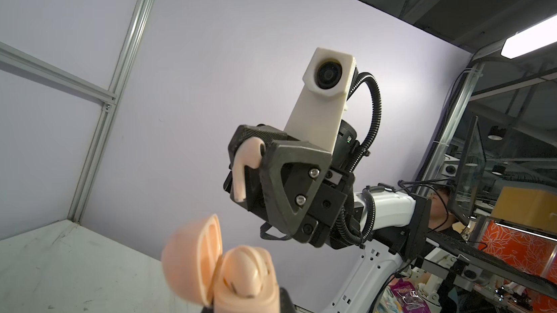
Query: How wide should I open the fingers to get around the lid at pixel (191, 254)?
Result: About 20mm
